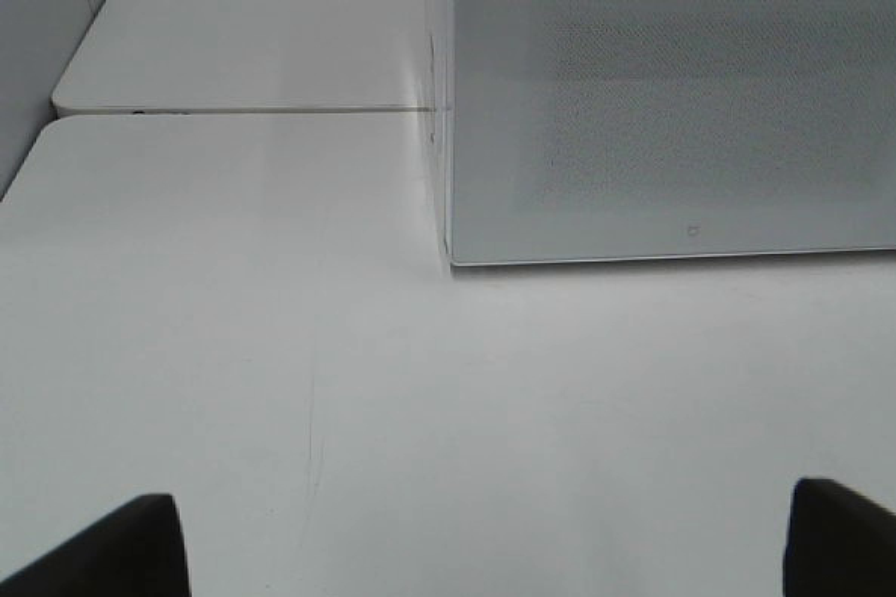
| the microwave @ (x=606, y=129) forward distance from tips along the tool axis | 0.392 m. |
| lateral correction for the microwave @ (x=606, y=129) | Right. |
